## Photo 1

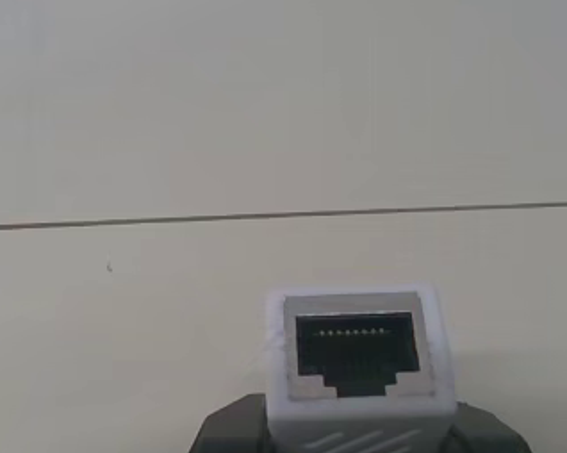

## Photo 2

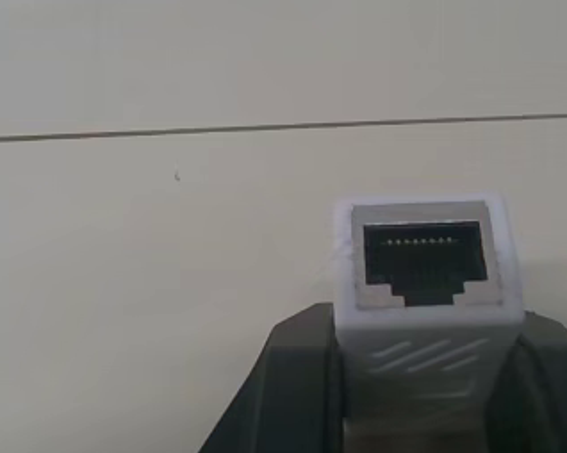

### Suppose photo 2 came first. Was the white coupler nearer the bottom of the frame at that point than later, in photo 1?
No.

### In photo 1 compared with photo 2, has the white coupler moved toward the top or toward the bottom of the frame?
Toward the bottom.

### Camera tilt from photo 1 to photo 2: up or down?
Down.

